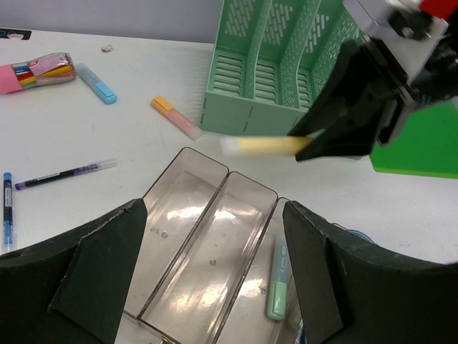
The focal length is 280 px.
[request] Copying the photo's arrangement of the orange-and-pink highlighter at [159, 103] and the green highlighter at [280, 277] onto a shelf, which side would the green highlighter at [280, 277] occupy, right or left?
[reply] right
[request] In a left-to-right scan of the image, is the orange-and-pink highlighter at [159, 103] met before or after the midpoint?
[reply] before
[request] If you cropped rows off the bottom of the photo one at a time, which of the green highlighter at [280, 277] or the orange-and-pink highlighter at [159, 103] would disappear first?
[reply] the green highlighter
